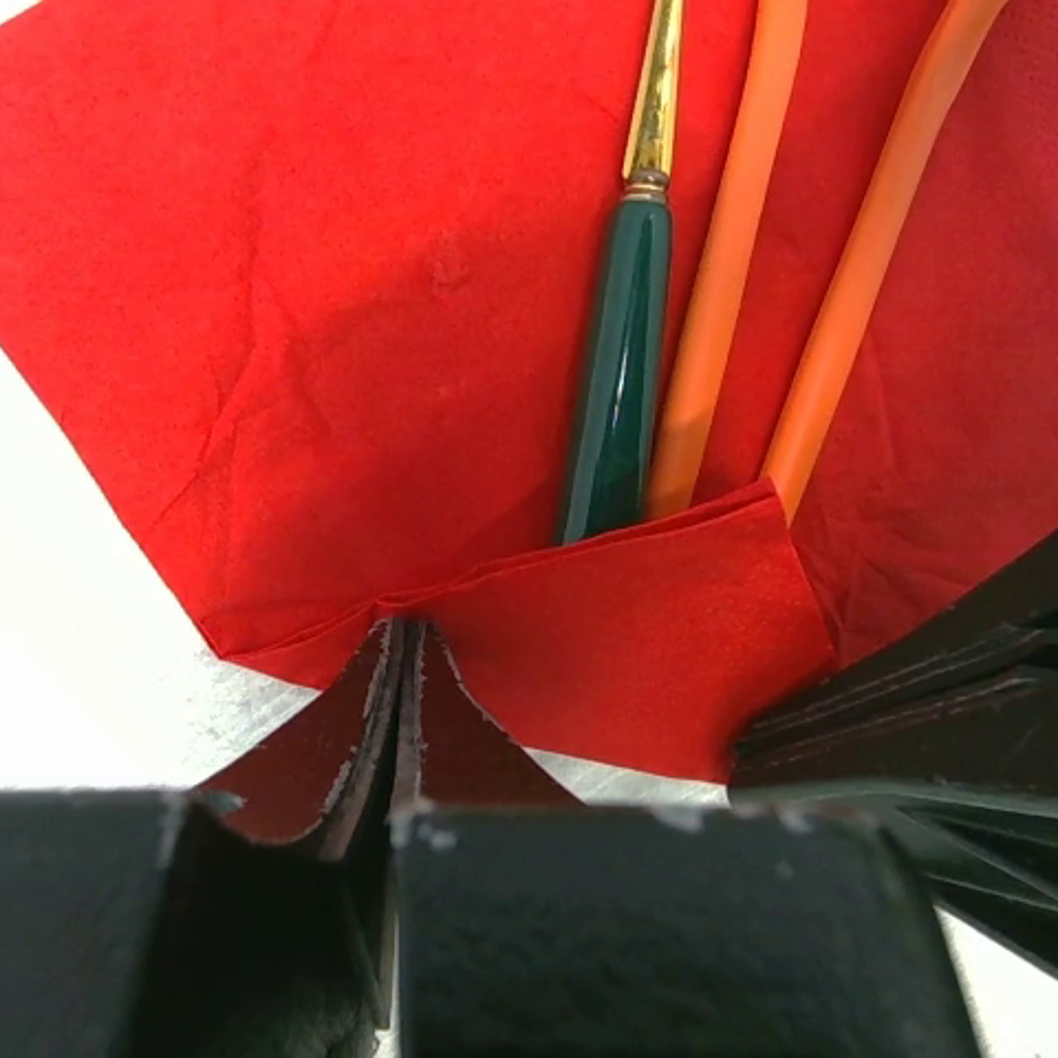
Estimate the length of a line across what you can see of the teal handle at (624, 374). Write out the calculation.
Real size ≈ 1.2 cm
Endpoints: (585, 368), (657, 379)
Size in pixels = √((657 - 585)² + (379 - 368)²) = 73 px
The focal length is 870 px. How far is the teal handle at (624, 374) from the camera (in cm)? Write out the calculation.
Depth = focal length · real size / size in pixels = 870 · 1.2 / 73 = 14.3 cm
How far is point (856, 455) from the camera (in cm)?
15.4
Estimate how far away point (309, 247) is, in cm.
13.5
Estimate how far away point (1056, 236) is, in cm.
14.9
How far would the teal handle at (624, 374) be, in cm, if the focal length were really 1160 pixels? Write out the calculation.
Depth = focal length · real size / size in pixels = 1160 · 1.2 / 73 = 19.1 cm
